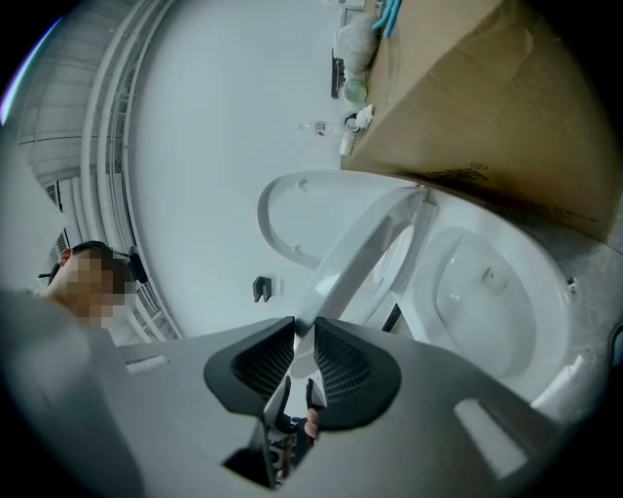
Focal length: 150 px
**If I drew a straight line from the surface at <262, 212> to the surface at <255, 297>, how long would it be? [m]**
It comes to 0.643 meters.

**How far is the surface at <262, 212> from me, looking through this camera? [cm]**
56.0 centimeters, roughly.

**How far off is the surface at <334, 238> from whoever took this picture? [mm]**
Depth: 538 millimeters.

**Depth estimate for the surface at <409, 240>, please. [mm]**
Roughly 395 millimeters.

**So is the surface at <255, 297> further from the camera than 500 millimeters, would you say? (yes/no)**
yes

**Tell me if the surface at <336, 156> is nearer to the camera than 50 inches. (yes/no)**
yes

